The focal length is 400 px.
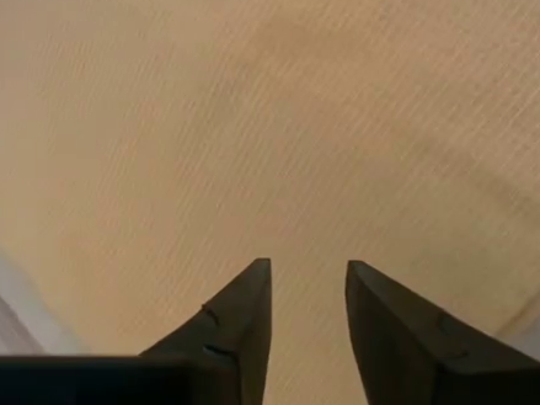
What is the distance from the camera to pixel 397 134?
0.150 metres

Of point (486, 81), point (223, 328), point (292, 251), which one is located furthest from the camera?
point (292, 251)

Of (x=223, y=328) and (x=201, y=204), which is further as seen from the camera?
(x=201, y=204)

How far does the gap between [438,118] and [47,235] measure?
0.217m

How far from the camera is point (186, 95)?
18.7cm

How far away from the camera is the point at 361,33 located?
0.153m

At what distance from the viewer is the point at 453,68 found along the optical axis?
141mm

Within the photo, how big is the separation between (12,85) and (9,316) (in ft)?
0.473

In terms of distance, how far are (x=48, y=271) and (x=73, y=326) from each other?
36 mm

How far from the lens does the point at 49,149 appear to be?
227mm

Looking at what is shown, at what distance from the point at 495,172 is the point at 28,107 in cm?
24.3

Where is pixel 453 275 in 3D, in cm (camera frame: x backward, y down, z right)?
(-14.5, 2.7, 6.7)

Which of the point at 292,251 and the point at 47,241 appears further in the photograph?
the point at 47,241

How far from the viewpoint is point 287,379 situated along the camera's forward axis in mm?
175

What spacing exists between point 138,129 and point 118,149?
16 millimetres

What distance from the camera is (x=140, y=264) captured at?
205 millimetres

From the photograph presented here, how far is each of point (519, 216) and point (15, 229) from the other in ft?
0.873

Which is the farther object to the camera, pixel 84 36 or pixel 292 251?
pixel 84 36

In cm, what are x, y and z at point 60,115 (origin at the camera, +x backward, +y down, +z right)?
(-22.2, -4.9, -11.6)

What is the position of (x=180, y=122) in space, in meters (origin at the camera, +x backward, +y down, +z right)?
(-0.190, -0.038, -0.042)

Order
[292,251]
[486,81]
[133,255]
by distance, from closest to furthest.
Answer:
[486,81] < [292,251] < [133,255]

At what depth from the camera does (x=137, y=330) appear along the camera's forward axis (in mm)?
209

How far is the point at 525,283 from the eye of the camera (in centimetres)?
13.5
